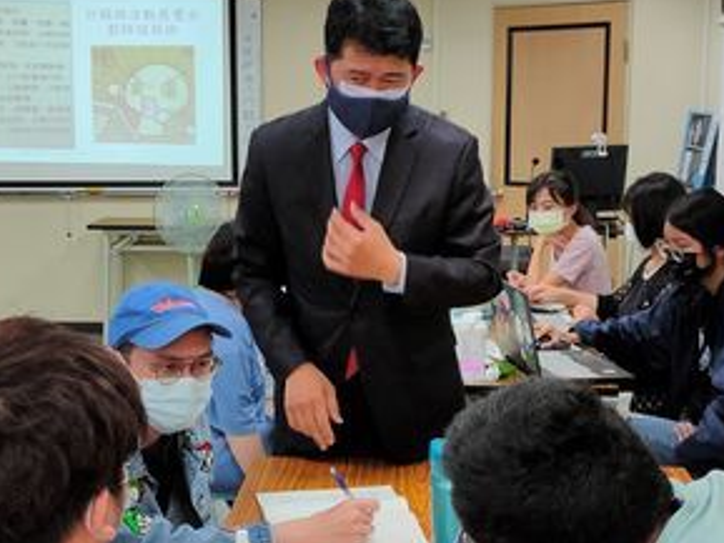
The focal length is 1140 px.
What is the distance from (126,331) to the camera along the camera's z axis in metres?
1.93

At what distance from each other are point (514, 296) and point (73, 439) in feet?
9.40

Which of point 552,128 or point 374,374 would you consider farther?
point 552,128

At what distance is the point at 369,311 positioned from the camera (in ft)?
6.82

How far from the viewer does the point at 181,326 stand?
1899 mm

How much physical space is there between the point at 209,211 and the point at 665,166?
2776 millimetres

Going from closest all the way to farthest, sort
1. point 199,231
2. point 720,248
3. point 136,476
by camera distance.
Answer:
point 136,476, point 720,248, point 199,231

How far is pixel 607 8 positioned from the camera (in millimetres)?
7058

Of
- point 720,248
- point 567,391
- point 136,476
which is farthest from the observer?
point 720,248

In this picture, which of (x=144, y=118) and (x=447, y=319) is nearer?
(x=447, y=319)

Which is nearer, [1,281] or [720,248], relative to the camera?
[720,248]

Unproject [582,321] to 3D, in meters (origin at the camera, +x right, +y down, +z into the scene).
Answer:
(0.78, 0.19, 4.19)

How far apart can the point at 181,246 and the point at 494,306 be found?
11.1 feet

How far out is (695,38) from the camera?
699 cm

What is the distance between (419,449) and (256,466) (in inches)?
12.8

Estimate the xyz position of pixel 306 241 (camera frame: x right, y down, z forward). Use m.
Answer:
(-0.10, -0.05, 2.12)

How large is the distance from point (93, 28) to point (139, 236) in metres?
1.38

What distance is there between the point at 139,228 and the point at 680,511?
6413 mm

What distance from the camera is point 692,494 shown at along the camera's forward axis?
4.02 feet

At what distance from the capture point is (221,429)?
8.68ft

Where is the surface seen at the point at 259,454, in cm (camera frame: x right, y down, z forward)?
(-24, 42, 261)

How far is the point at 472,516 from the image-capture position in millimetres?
1170

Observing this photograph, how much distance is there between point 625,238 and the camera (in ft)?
23.5
